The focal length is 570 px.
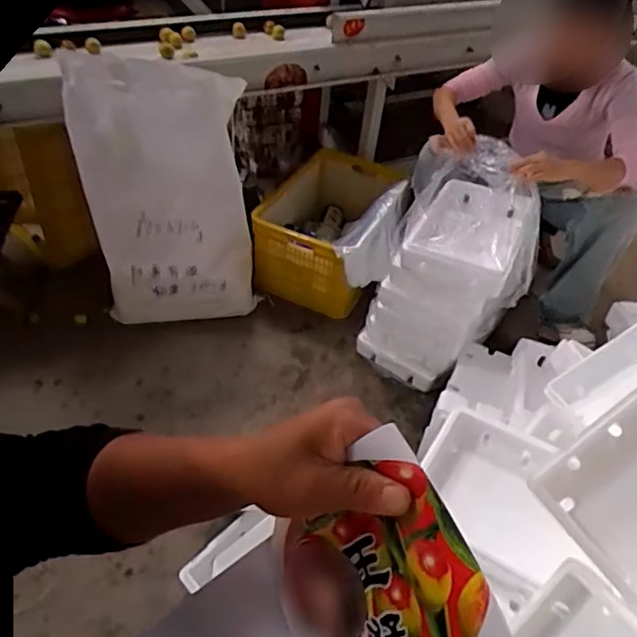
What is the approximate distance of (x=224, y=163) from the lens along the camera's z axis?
149.7 cm

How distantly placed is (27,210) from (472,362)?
60.12 inches

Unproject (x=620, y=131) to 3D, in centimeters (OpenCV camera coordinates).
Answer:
(88.4, -54.6, 166.5)

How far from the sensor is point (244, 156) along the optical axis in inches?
95.83

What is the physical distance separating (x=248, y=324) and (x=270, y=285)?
194 millimetres

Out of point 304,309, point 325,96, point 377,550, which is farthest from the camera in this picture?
point 325,96

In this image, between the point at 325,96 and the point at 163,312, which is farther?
the point at 325,96

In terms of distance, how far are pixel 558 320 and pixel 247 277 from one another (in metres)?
1.044

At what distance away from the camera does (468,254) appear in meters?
1.464

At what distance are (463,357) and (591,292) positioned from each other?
20.23 inches

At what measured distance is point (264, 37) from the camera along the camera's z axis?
1956 millimetres

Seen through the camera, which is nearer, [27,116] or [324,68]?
[27,116]

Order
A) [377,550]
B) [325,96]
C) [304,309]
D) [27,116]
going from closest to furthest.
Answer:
1. [377,550]
2. [27,116]
3. [304,309]
4. [325,96]

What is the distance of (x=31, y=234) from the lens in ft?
6.584

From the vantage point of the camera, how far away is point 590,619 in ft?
2.758

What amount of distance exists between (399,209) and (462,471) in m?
1.121

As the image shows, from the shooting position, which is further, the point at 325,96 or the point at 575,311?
the point at 325,96

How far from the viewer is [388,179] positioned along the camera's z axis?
2.297m

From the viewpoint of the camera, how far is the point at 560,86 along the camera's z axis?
2.392 meters

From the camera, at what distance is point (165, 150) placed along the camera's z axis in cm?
141.1

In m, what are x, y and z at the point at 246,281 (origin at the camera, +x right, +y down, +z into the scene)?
(-0.248, -0.128, 1.960)

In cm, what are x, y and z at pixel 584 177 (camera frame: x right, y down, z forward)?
(77.9, -41.3, 166.4)

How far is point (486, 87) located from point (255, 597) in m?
1.857
